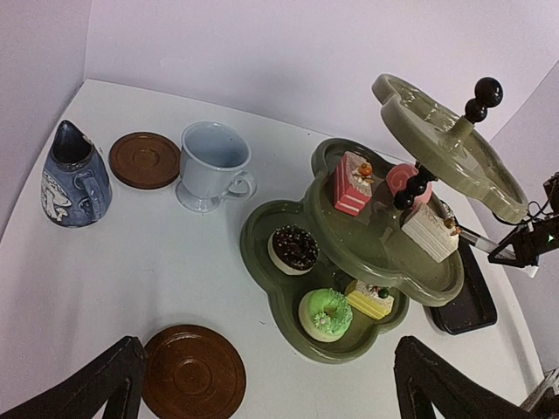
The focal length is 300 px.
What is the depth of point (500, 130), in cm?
77.2
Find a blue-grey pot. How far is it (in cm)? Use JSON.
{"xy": [76, 194], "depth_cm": 27.1}
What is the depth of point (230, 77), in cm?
55.6
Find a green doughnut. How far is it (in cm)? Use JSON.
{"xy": [325, 310], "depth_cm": 34.4}
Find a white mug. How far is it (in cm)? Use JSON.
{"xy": [214, 154], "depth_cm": 38.3}
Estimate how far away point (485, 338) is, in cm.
46.3
